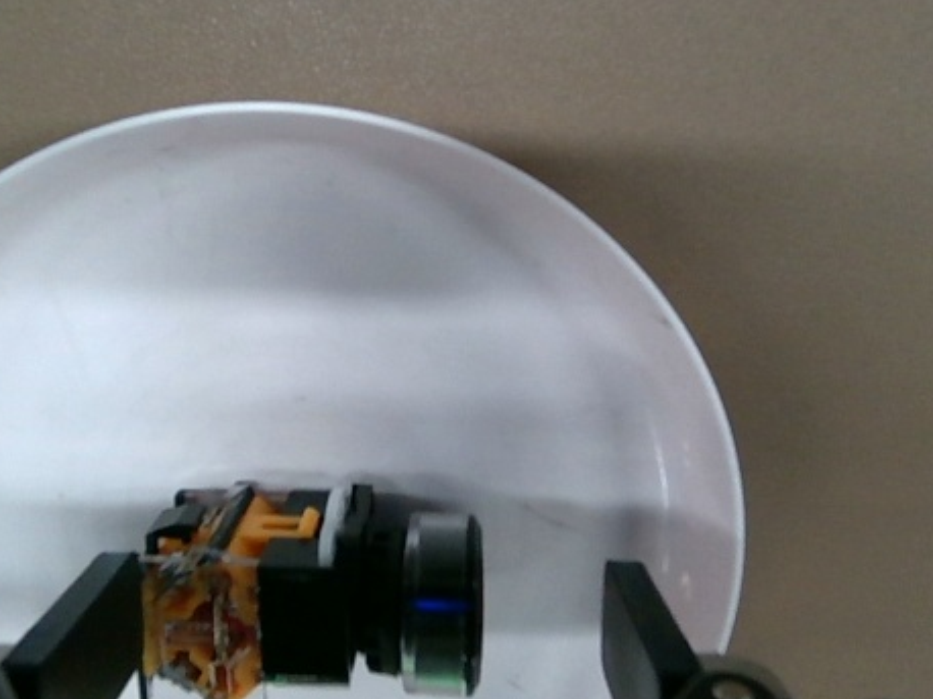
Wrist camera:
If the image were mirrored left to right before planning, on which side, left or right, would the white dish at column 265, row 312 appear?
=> right
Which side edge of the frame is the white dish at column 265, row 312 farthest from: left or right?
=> right
